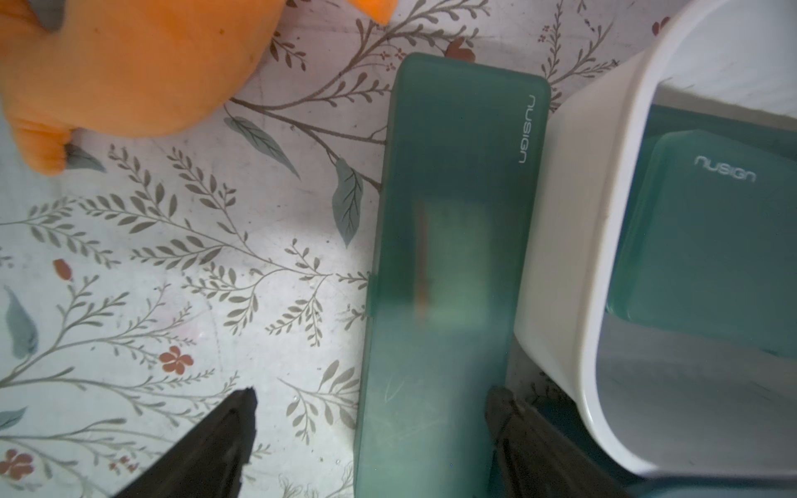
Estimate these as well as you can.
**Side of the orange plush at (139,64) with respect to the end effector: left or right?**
Left, I think.

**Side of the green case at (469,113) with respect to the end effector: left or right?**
Right, I think.

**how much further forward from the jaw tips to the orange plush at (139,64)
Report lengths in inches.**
That'd be 1.7 in.

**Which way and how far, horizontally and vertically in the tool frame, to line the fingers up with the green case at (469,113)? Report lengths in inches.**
Move the gripper 1.5 in right and 3.2 in up.

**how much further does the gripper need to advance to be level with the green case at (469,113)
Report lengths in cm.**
Something like 6.9 cm.

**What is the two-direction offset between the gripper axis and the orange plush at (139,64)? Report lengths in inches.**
You'd move 3.0 in left and 3.8 in up.

